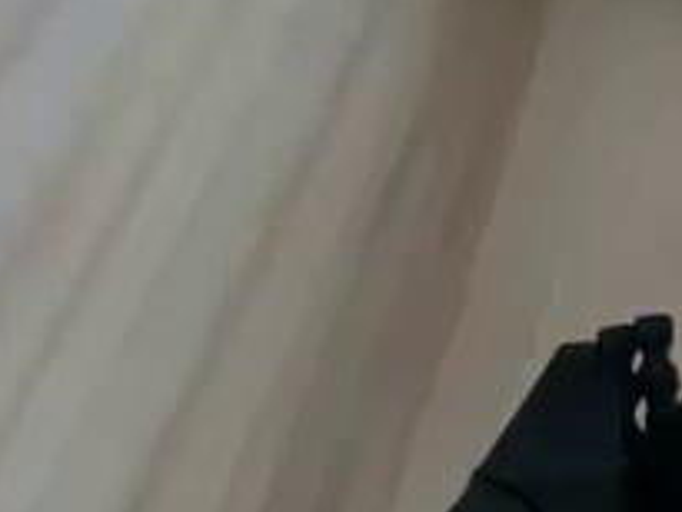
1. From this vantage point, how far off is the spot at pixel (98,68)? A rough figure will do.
Around 32 cm.
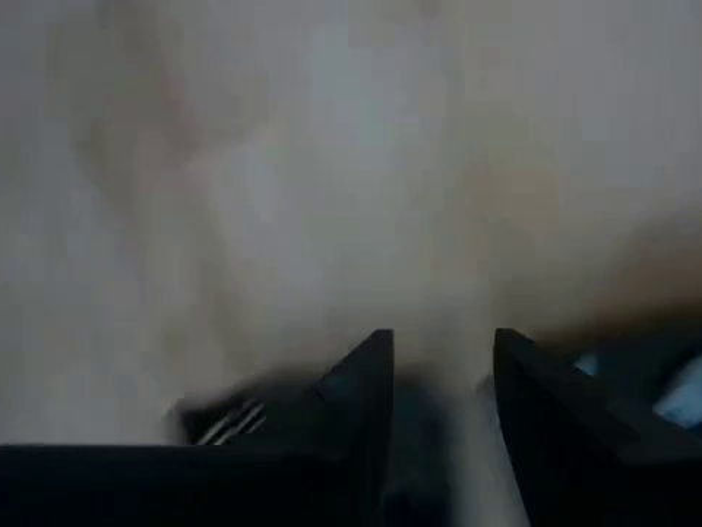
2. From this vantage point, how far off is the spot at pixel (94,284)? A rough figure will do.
Around 25 cm.
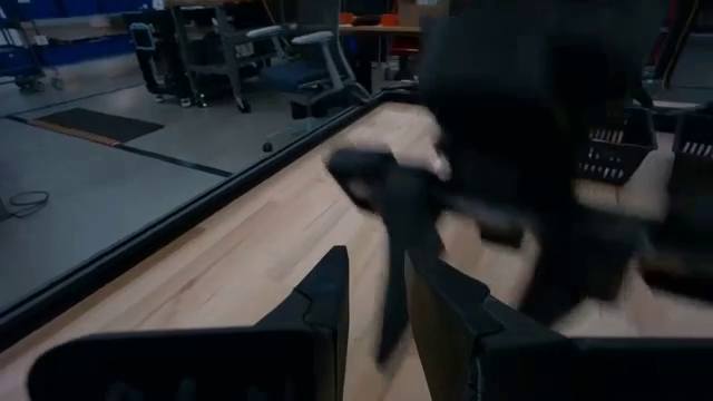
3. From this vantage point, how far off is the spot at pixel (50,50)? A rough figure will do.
Around 407 cm.
